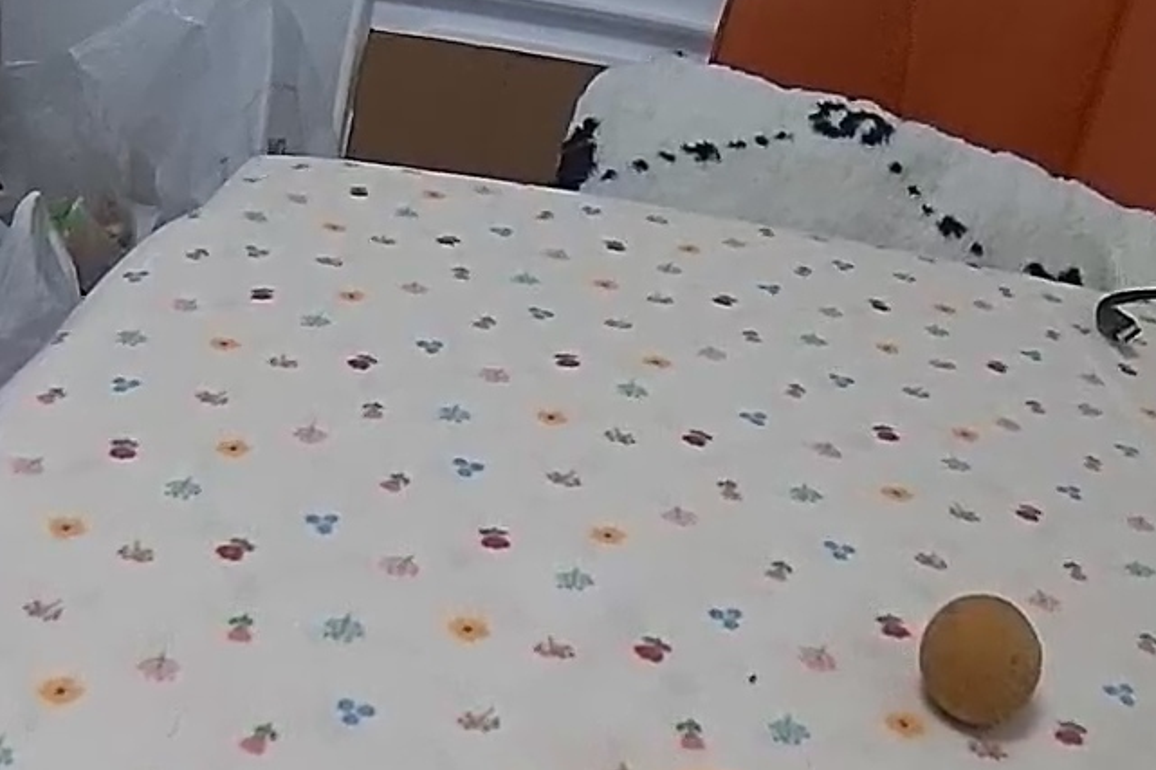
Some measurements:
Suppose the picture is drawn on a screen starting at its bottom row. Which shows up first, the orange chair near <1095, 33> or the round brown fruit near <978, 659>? the round brown fruit
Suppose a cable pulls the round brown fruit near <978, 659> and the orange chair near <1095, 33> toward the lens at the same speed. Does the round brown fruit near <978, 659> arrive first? yes
